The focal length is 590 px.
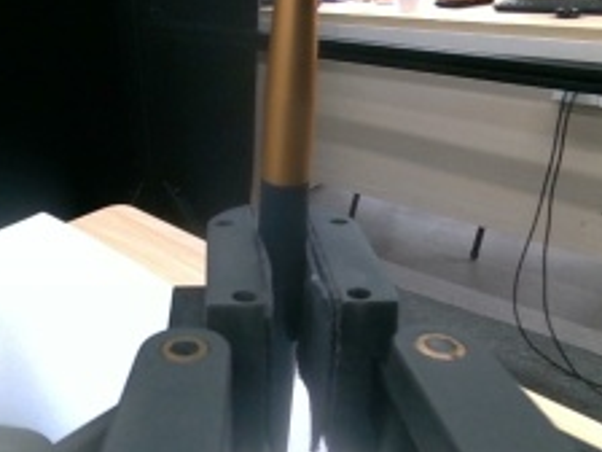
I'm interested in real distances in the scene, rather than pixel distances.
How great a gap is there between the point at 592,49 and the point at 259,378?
1.076m

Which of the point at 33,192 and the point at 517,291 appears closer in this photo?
the point at 33,192

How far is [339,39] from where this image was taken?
1.171 meters

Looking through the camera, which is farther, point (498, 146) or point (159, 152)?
point (159, 152)

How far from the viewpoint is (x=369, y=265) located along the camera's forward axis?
88 mm

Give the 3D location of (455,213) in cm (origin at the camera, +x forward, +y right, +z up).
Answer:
(153.1, 38.2, 3.1)

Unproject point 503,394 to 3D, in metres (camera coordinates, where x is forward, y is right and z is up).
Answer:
(0.065, 0.021, -0.018)

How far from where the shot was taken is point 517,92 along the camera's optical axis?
1.334m

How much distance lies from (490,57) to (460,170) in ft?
1.717

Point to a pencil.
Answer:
[286, 73]

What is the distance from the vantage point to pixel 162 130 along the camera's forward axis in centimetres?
154.1

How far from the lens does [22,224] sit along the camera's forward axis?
0.599m

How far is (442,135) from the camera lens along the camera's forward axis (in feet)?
4.836

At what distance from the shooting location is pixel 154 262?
57.5 centimetres

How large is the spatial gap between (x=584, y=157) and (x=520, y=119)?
151 mm

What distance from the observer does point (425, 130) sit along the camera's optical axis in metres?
1.493

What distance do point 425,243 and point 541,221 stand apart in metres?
0.546

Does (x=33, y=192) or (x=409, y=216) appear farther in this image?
(x=409, y=216)
